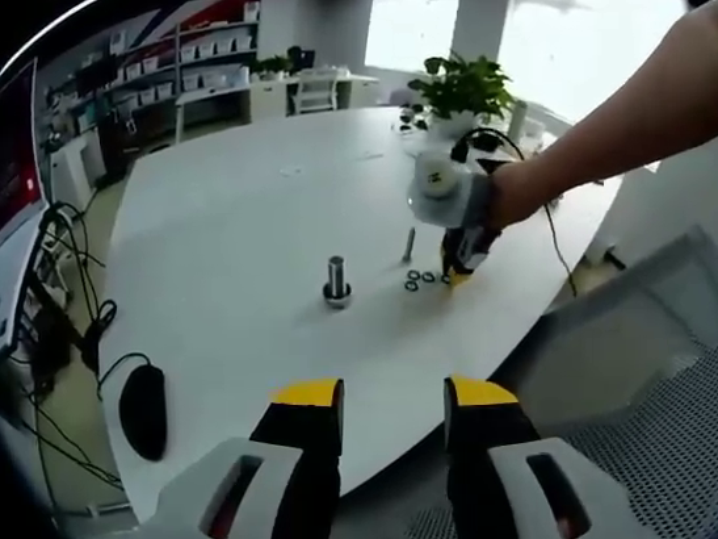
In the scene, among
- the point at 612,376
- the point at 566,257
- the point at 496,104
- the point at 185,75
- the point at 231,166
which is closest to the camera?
the point at 612,376

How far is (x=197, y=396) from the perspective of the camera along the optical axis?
9.86 inches

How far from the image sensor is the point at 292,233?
0.46 meters

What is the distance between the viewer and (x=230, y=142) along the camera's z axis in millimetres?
820

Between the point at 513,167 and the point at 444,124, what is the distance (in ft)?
2.79

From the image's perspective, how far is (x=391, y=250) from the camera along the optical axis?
0.44m

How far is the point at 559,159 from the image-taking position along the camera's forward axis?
0.648ft

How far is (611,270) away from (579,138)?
2.44 metres

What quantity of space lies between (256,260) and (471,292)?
0.33m

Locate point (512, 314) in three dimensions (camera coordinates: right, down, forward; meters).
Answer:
(0.217, 0.068, 0.351)

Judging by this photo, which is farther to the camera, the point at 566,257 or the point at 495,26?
the point at 495,26

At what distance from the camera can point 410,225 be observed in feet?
1.63

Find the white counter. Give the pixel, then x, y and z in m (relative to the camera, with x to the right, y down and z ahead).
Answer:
(215, 228), at (-0.270, -0.073, 0.468)

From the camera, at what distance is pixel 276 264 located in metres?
0.41

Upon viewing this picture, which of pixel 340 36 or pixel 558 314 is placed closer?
pixel 558 314

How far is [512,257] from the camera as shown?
445mm

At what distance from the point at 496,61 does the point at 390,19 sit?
2305 millimetres

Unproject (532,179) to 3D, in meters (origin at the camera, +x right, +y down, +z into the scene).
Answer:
(0.165, -0.086, 0.219)
